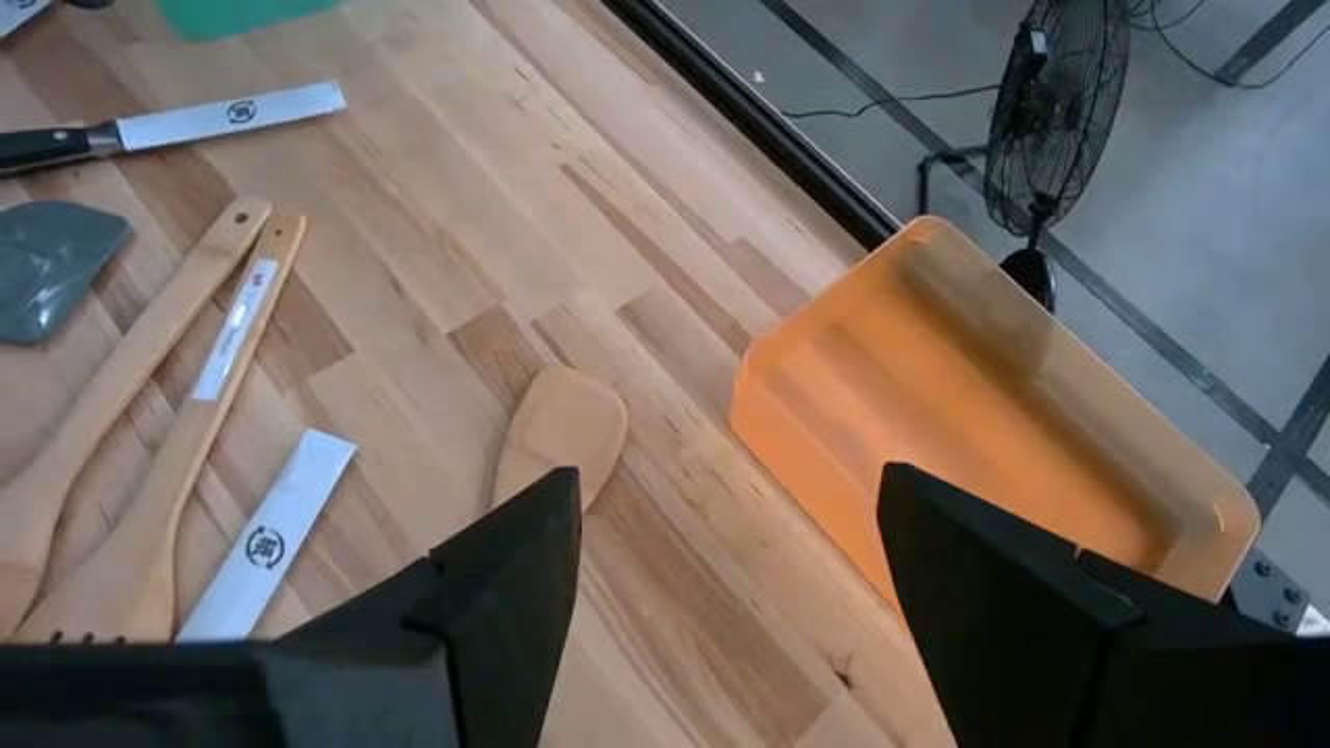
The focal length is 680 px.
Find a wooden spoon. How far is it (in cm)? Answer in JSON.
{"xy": [570, 418], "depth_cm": 38.3}
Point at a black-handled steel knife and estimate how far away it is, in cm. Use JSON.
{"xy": [34, 148], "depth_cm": 37.5}
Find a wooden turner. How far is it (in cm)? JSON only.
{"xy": [34, 495], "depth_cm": 30.5}
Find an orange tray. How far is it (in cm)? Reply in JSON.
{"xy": [925, 372], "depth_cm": 44.6}
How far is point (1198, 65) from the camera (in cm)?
234.5
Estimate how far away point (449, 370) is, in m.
0.38
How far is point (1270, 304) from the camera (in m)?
1.86
